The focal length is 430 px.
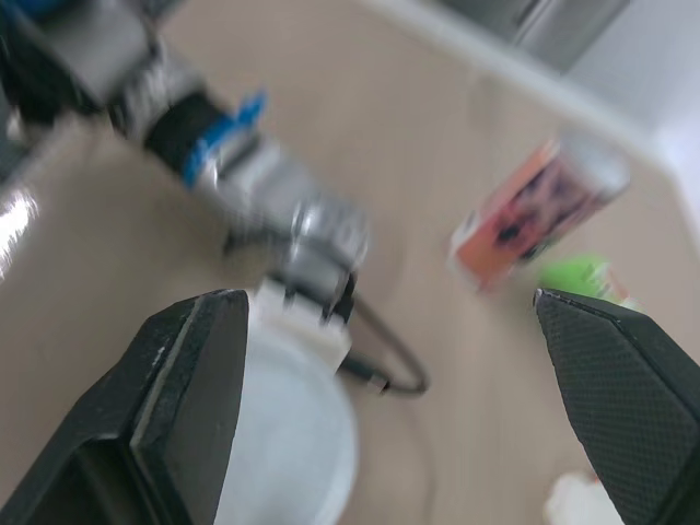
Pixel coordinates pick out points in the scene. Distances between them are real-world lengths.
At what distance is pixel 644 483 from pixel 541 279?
1.348 ft

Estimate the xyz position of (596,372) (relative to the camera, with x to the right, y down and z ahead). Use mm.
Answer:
(45, 20, 78)

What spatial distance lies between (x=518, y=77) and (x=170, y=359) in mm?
818

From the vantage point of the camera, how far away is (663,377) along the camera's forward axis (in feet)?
0.206

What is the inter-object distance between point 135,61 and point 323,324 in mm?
180

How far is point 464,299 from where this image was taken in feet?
1.313

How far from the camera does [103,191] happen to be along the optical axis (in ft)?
1.002

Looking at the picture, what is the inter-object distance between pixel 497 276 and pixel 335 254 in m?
0.192

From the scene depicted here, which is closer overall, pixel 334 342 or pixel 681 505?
pixel 681 505

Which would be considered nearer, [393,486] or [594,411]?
[594,411]

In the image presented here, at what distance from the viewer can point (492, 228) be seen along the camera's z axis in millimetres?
359

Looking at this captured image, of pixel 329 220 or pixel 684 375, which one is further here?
pixel 329 220

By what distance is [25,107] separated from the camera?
0.867 ft

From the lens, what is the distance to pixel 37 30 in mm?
212

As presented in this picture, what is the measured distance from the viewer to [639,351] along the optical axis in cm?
6.8

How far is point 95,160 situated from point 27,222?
6.7cm

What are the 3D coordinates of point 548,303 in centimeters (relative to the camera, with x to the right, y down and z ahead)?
(4.5, 0.9, 9.8)

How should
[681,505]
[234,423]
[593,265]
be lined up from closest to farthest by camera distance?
[681,505]
[234,423]
[593,265]

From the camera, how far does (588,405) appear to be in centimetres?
8.1

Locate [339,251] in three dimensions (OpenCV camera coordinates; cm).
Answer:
(-0.7, -0.7, 25.3)

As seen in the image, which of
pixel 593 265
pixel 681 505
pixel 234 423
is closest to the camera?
pixel 681 505

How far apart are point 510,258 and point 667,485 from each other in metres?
0.320

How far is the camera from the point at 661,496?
2.46 inches
